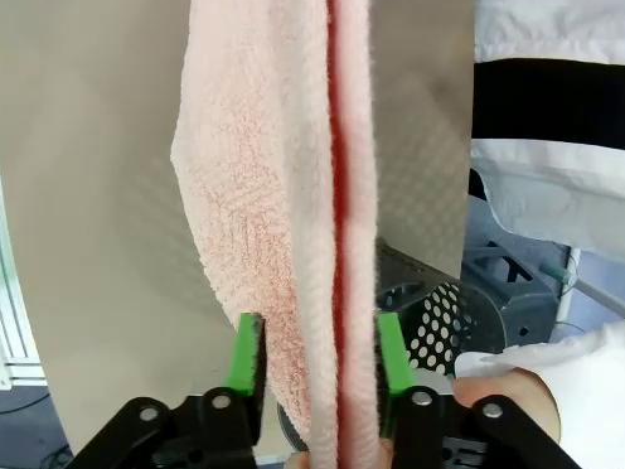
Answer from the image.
### Depth of point (406, 174) minus depth of point (539, 177)?
A) 1.9 cm
B) 8.5 cm
C) 4.0 cm
B) 8.5 cm

### Please compute the straight-line distance between point (144, 71) and point (155, 173).
A) 7.3 cm
B) 4.5 cm
C) 11.7 cm
D) 2.8 cm
C) 11.7 cm

### Guess how far point (575, 237) is from the lens.
A) 175.0 cm
B) 92.5 cm
C) 48.9 cm
C) 48.9 cm

### What's the straight distance from point (160, 184) over to point (406, 174)?
A) 6.8 cm
B) 30.2 cm
C) 14.3 cm
B) 30.2 cm

### Depth reading at point (155, 173)?
A) 49.5 cm
B) 131.8 cm
C) 80.8 cm
A) 49.5 cm

### Give me the depth of point (160, 184).
A) 18.3 cm
B) 30.3 cm
C) 50.0 cm
C) 50.0 cm

### What's the distance from my viewpoint to point (144, 71)?
A) 45.8 cm
B) 84.1 cm
C) 25.0 cm
A) 45.8 cm

